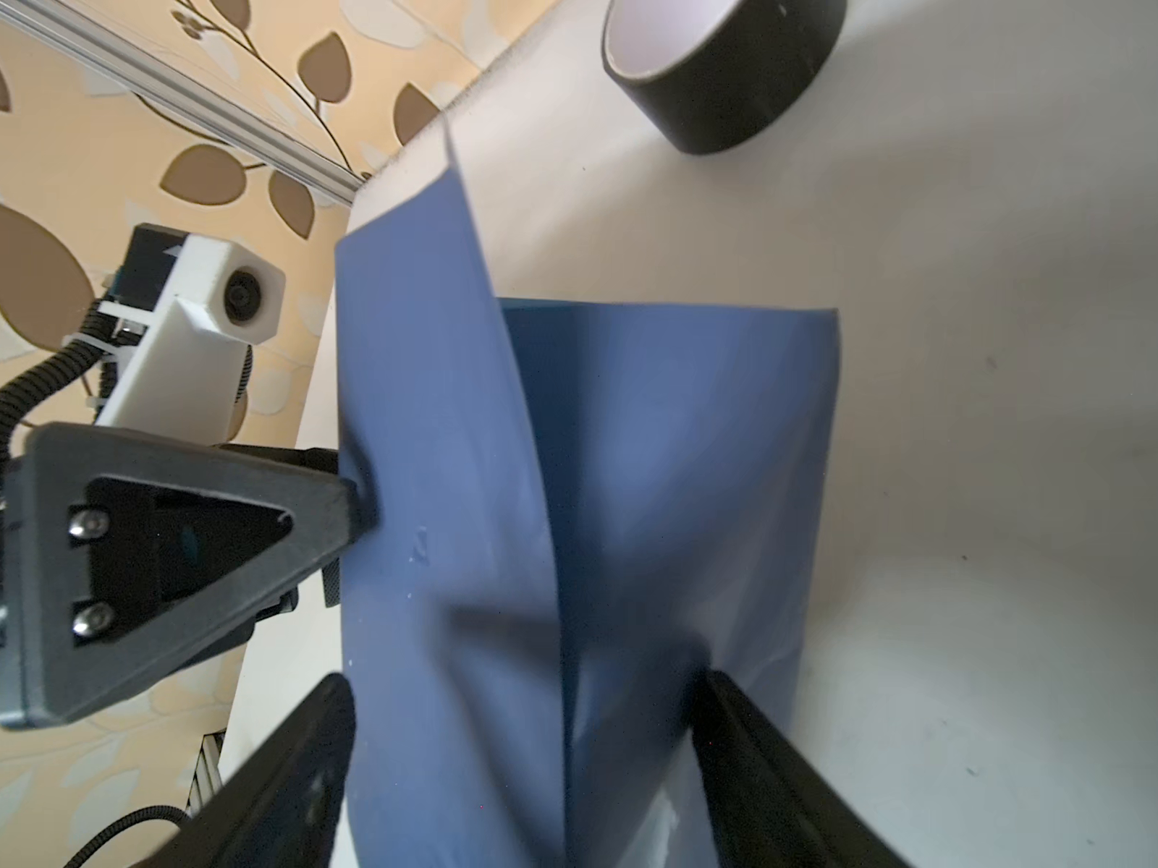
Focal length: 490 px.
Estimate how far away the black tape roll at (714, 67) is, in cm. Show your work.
True size ≈ 7.9 cm
Edges: (611, 78), (813, 78)
Size in pixels = 813 - 611 = 202 px
Distance = focal length × true size / size in pixels = 490 × 7.9 / 202 = 19.2 cm
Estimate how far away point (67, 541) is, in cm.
11.3
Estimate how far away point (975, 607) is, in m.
0.13
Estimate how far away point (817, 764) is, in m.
0.14
